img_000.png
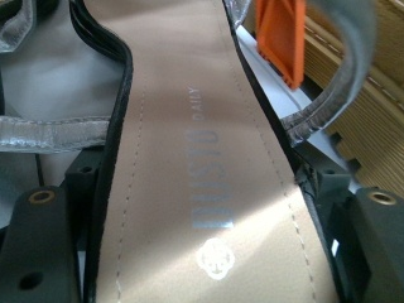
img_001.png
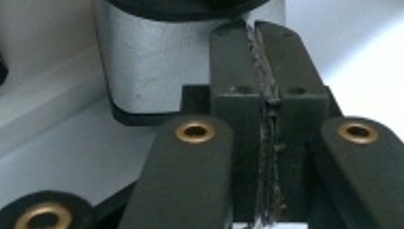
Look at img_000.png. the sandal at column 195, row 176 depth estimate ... 7.4 centimetres
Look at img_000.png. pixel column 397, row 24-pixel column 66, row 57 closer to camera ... pixel column 397, row 24
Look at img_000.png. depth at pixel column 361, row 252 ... 6.6 centimetres
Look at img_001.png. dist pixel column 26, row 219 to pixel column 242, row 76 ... 4.3 centimetres
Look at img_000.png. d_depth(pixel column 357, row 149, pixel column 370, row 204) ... 7.9 centimetres
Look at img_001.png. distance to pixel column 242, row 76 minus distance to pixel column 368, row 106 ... -6.7 centimetres
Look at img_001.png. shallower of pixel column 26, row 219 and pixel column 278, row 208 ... pixel column 26, row 219
